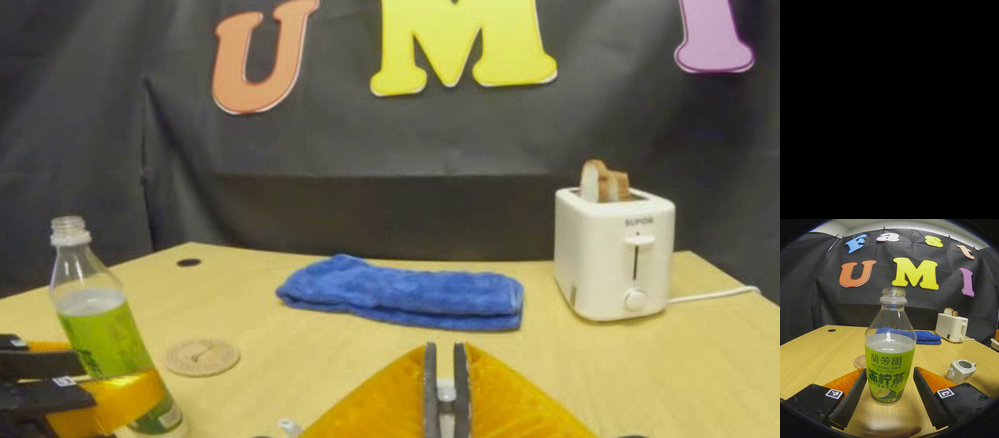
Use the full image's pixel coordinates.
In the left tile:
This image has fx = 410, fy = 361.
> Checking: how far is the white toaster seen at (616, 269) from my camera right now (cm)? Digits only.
39.3
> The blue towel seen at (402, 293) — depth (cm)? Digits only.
50.2
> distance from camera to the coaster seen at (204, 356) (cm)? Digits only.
39.2
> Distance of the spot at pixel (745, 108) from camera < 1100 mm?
yes
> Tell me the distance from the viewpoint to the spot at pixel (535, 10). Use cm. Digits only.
58.2
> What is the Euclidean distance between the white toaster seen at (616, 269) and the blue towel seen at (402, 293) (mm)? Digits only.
260
